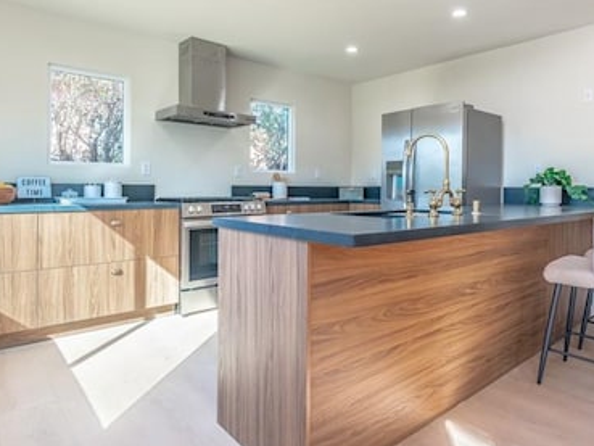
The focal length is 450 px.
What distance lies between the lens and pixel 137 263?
11.4ft

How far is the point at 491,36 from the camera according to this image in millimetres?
3478

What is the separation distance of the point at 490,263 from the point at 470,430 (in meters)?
0.77

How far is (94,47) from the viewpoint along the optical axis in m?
3.69

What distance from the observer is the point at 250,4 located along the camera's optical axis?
10.1ft

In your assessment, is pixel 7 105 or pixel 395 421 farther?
pixel 7 105

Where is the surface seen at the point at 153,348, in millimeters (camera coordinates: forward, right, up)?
(2980, -851, -754)

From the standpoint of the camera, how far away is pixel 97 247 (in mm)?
3279

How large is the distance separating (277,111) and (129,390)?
3.25 metres

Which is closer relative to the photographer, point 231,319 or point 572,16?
point 231,319

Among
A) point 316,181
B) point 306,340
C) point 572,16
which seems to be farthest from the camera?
point 316,181

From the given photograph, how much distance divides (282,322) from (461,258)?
917 mm

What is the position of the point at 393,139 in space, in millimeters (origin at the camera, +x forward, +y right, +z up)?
(4161, 930, 801)

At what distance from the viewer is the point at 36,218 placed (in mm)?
3054

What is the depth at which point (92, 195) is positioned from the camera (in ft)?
12.0

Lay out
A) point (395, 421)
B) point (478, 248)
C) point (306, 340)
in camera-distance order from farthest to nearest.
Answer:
point (478, 248) → point (395, 421) → point (306, 340)

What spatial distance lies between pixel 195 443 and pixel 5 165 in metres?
2.61

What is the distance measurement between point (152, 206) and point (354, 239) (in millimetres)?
2598

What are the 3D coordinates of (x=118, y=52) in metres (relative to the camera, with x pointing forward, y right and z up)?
(3.80, -1.43, 1.40)

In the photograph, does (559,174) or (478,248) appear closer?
(478,248)

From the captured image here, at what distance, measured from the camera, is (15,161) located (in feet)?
11.4

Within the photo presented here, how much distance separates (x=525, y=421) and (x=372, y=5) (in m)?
2.64

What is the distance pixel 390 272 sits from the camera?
167 centimetres
